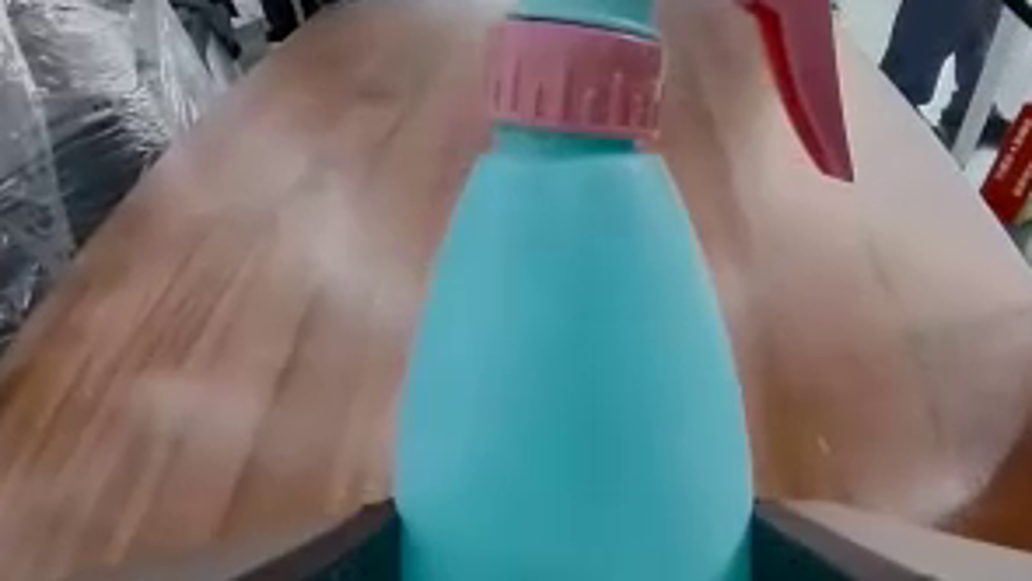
the pink collar maximum length (m)	0.026
the pink collar width, estimated (m)	0.015
depth reading for the pink collar (m)	0.072
